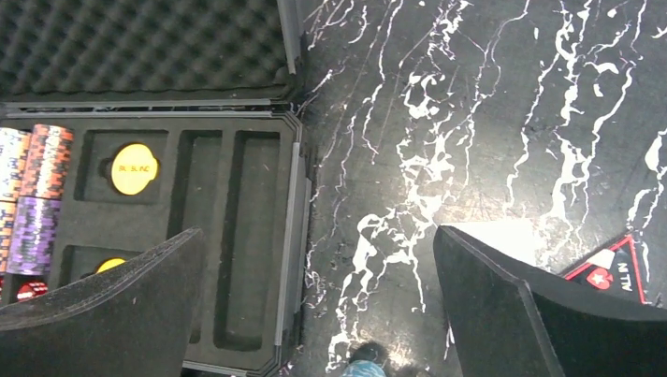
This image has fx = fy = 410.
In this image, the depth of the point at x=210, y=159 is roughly 36.0 cm.
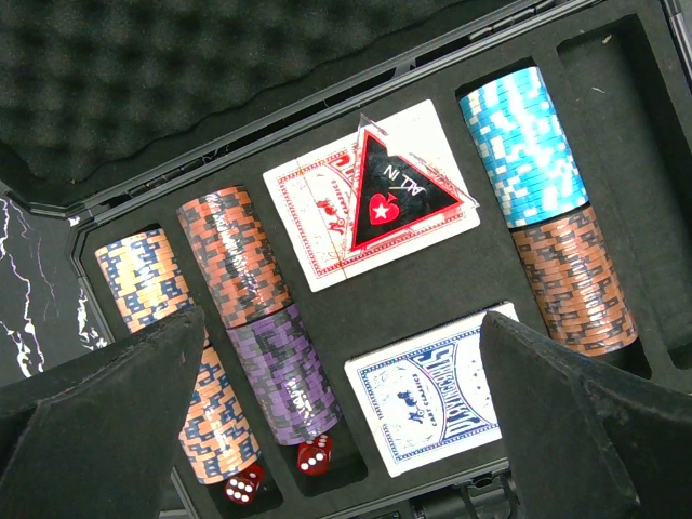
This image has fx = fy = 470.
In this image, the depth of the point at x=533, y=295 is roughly 23.4 cm.
